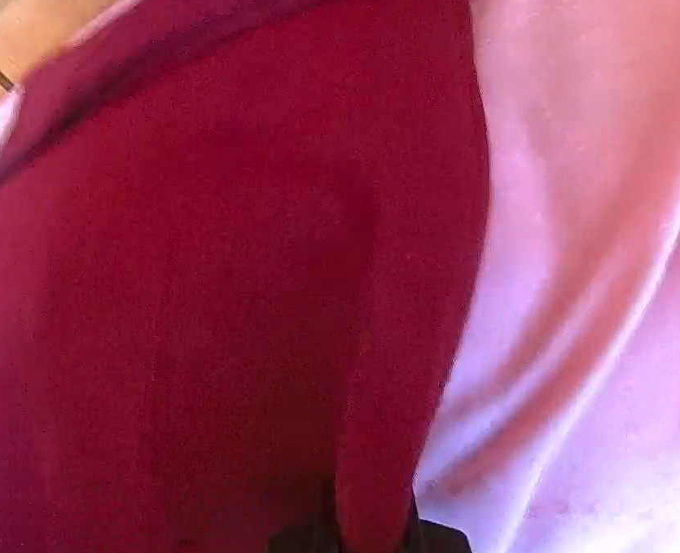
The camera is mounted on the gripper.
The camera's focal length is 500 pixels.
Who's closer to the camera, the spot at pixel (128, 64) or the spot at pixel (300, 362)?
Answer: the spot at pixel (300, 362)
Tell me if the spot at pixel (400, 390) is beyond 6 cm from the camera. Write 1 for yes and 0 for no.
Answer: 1
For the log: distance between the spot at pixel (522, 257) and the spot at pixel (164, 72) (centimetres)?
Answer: 21.2 cm
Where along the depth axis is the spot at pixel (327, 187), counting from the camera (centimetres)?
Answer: 16.6 cm
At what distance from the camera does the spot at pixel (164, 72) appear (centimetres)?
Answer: 24.9 cm
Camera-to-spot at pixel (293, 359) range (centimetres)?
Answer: 14.6 cm
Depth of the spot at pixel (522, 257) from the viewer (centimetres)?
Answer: 13.9 cm
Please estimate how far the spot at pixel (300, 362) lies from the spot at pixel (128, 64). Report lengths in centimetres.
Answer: 21.6 cm
